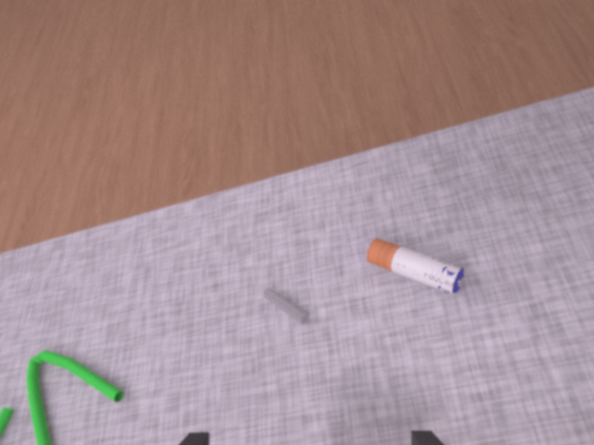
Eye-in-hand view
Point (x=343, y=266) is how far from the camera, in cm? 30.6 cm
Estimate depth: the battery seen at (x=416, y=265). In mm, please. 276 mm
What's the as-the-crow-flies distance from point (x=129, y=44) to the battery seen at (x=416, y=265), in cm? 228.6 cm
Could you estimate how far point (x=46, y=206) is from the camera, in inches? 72.2 in
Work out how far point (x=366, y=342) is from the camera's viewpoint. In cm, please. 27.6 cm
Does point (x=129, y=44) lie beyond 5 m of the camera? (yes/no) No
